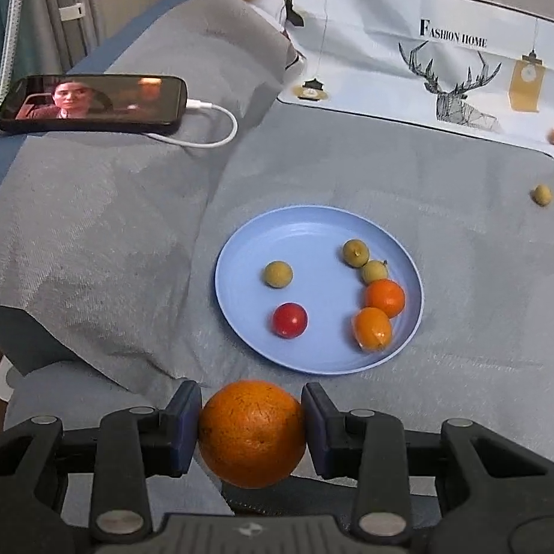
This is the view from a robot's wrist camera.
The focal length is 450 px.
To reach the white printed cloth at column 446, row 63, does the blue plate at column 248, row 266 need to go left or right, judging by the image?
right
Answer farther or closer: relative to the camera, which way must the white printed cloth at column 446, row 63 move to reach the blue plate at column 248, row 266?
closer
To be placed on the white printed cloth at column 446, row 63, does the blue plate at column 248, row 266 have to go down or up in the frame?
up
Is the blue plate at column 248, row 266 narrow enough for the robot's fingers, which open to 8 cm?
no
